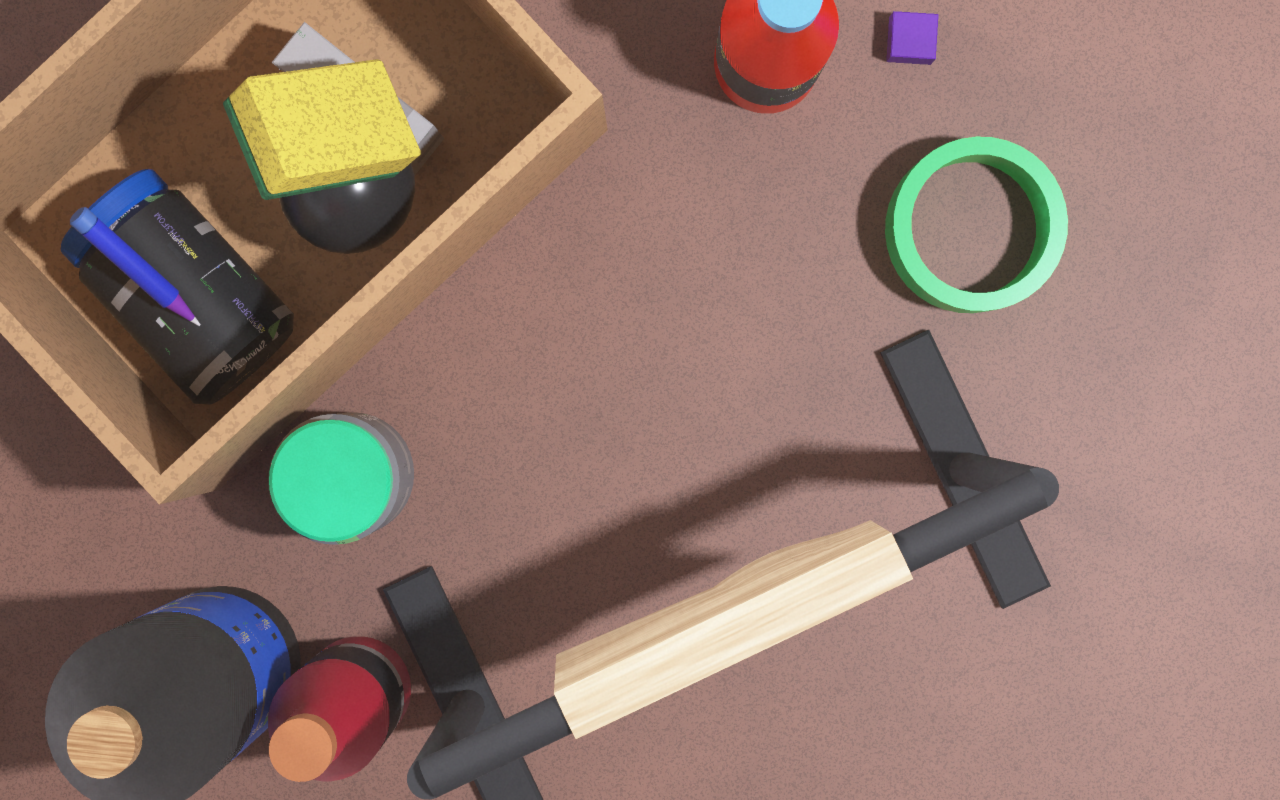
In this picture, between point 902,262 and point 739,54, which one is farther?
point 902,262

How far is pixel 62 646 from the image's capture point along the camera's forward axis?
1384mm

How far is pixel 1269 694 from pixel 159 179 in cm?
68.5

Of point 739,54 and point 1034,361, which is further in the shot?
point 1034,361

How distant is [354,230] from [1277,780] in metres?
0.605

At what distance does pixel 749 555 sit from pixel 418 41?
346mm

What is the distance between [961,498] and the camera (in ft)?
4.495

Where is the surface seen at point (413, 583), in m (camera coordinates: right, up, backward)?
(-0.127, -0.103, -1.371)

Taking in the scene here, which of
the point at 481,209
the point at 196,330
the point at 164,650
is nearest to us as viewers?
the point at 164,650

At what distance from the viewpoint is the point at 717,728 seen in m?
1.383

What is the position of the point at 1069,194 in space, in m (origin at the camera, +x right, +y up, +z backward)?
(0.243, 0.116, -1.381)

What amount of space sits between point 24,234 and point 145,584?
209 mm

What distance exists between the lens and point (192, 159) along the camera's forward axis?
1379 mm

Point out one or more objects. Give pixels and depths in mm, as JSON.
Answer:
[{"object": "jar", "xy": [200, 280], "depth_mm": 1309}]

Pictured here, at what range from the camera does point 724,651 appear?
1.109 metres

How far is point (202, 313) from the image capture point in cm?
130.6

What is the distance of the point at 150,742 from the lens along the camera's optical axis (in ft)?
3.608

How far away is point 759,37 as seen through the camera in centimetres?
120.6
